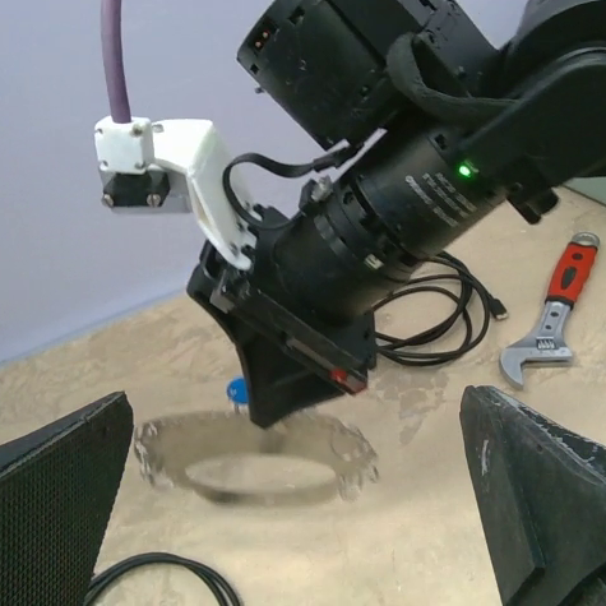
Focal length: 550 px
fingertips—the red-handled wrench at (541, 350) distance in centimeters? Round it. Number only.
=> 44
